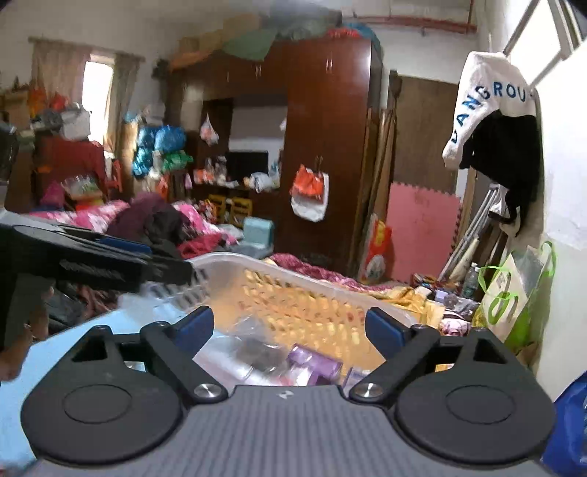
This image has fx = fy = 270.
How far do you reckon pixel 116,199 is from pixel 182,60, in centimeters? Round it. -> 201
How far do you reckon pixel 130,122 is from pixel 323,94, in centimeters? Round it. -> 252
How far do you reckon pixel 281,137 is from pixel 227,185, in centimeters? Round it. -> 83
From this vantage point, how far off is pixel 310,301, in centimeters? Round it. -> 34
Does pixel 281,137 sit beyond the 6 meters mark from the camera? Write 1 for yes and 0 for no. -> 0
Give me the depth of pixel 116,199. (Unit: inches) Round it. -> 113
